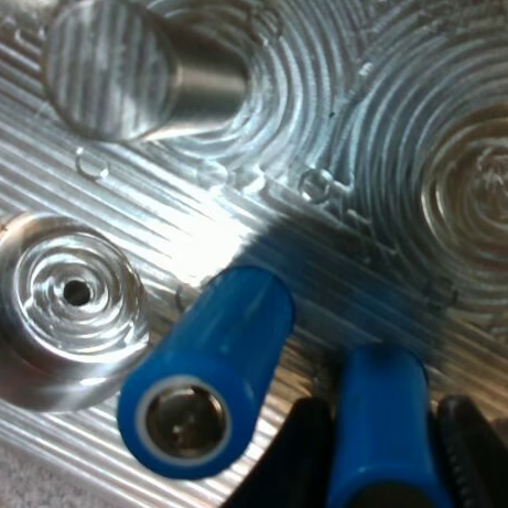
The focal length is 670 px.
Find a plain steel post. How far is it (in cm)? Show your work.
Position in the image: (130, 68)
Opposite edges: (146, 8), (146, 138)
Size in the image = 138 − 8 = 130 px
Real size ≈ 1.5 cm
Distance = focal length × real size / size in the image = 670 × 1.5 / 130 = 7.7 cm
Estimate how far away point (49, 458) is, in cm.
14.1
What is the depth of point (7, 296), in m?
0.134
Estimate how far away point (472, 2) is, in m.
0.119
